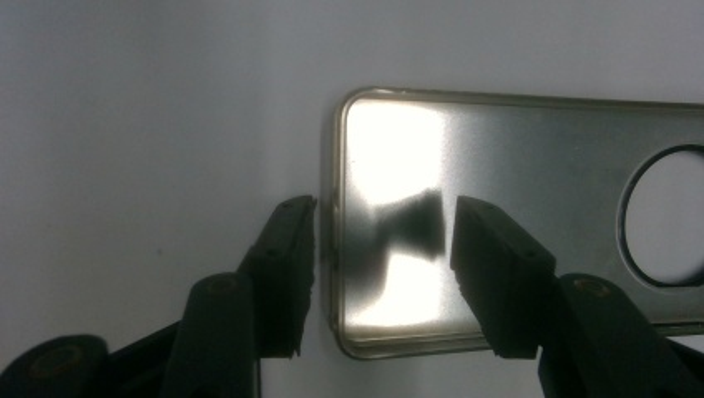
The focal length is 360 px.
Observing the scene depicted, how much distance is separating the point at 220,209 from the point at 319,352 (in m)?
0.056

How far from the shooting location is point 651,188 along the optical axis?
13.5 cm

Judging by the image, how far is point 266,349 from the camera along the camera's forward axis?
0.069m

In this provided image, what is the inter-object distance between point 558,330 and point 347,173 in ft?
0.233

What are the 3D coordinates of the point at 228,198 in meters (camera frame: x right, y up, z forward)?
(-0.037, 0.000, 0.108)

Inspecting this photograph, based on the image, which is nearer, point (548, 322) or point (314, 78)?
point (548, 322)

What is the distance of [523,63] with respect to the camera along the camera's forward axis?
4.76 inches

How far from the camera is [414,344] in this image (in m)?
0.123

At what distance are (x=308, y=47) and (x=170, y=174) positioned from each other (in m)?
0.055

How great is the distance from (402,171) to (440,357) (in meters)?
0.067

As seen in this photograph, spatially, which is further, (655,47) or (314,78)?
(655,47)

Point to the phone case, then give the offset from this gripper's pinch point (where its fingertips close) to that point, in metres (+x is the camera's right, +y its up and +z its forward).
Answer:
(517, 184), offset (0.048, 0.012, 0.012)

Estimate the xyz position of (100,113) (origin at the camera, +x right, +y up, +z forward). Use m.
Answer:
(-0.069, 0.024, 0.099)

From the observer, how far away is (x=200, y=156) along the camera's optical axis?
0.105 metres

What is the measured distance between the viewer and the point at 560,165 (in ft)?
0.416

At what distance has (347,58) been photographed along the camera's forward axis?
0.361 feet

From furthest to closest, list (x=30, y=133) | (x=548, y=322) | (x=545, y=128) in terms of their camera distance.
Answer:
1. (x=545, y=128)
2. (x=30, y=133)
3. (x=548, y=322)

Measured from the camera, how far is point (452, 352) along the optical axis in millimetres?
126
